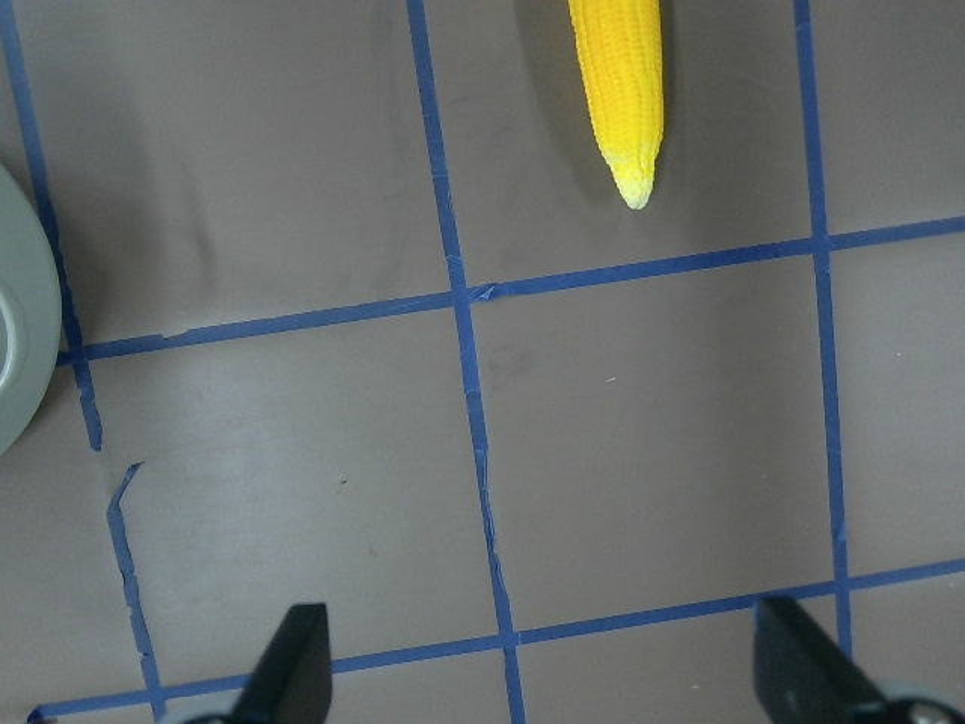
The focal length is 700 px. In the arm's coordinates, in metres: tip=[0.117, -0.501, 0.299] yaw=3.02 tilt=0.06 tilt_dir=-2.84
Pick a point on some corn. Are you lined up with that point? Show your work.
Corn: pixel (618, 30)
Where the gripper would land: (484, 414)
Gap right in the picture: about 0.076 m
Gap up in the picture: about 0.224 m
Picture right, in the arm's axes = (cos(yaw), sin(yaw)) = (cos(3.02), sin(3.02)) = (-0.993, 0.121)
Picture up, in the arm's axes = (-sin(yaw), cos(yaw)) = (-0.121, -0.993)
Move = gap right * picture right + gap up * picture up = 0.076 * (-0.993, 0.121) + 0.224 * (-0.121, -0.993) = (-0.103, -0.213) m
New position = tip + move = (0.117, -0.501) + (-0.103, -0.213) = (0.014, -0.714) m
Length of the move = sqrt((-0.103)^2 + (-0.213)^2) = 0.237 m
Lined up (within 0.02 m)? 0.237 >= 0.02, so no
